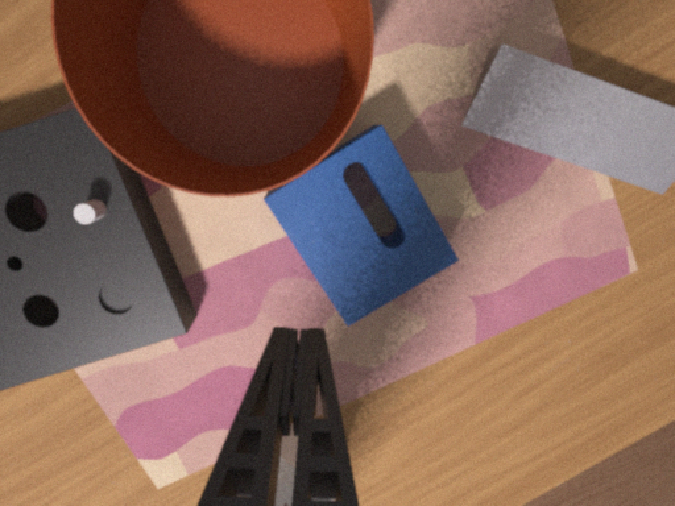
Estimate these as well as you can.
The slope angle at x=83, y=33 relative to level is 87 degrees.
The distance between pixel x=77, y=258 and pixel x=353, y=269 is 16.8 cm.
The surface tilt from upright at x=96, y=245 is 90 degrees.
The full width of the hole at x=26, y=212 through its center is 2.4 cm.
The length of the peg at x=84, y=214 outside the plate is 1.6 cm.
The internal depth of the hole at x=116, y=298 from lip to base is 0.3 cm.
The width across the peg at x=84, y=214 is 1.1 cm.
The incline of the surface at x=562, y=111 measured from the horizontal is 24 degrees.
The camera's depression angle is 75 degrees.
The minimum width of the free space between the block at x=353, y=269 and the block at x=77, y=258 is 7.5 cm.
